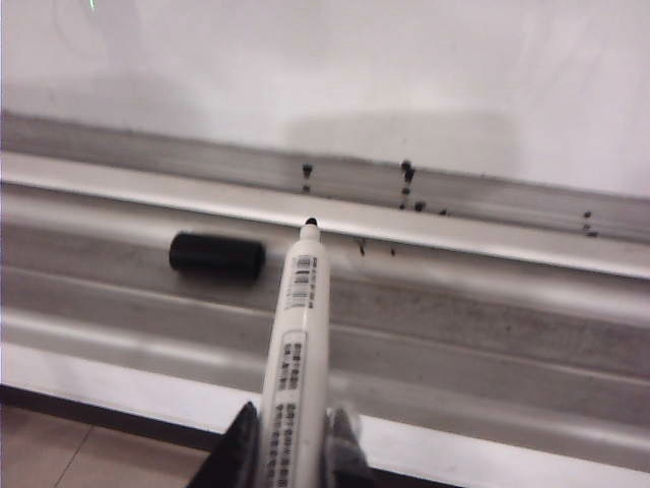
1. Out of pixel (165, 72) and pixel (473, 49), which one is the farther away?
pixel (165, 72)
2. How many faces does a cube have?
Six faces
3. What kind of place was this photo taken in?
At the ledge of a whiteboard
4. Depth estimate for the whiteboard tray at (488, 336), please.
about 0.152 m
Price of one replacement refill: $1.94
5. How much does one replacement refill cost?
$1.94
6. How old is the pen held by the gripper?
I can't tell its age from the photo.
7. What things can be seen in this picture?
There is a white marker held in a gripper, a black cap, a metal tray, part of a whiteboard and some floor tiles.
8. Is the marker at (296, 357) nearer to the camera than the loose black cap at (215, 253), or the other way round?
the marker
